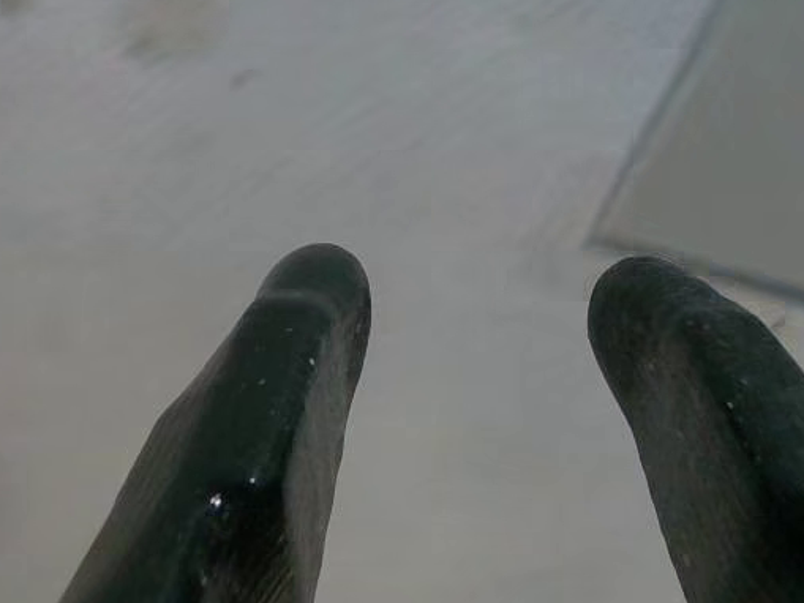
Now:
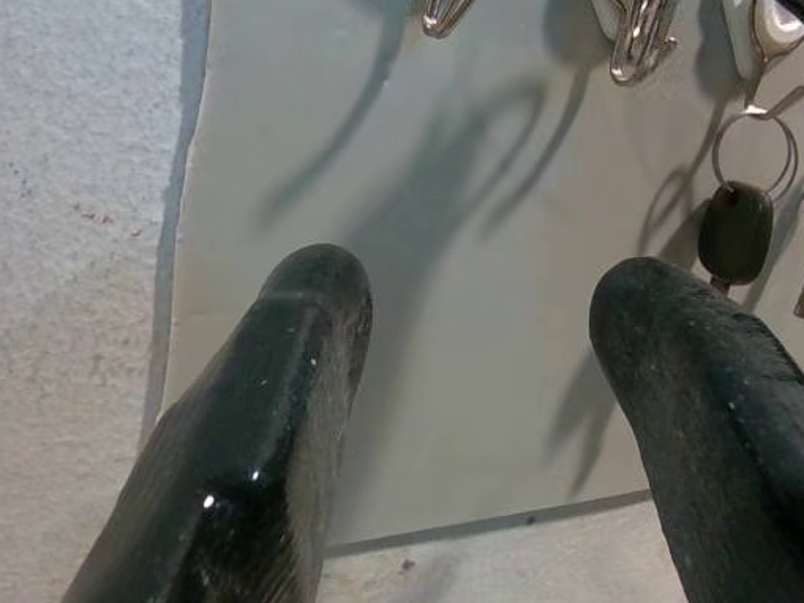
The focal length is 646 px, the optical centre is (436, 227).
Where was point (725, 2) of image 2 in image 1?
out of view
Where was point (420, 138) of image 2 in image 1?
out of view
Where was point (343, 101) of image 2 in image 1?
out of view
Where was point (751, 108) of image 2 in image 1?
out of view
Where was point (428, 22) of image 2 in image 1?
out of view
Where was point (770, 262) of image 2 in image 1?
out of view
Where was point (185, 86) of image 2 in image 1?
out of view
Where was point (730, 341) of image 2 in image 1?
on the gripper
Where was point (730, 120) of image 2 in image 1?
out of view
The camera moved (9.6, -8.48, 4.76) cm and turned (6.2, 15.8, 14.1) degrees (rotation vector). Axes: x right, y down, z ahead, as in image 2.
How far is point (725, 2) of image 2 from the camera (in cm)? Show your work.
Match in image 1: out of view, so can't triangulate
Estimated depth ≈ 19.5 cm
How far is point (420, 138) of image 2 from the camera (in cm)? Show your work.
Match in image 1: out of view, so can't triangulate
Estimated depth ≈ 16.8 cm
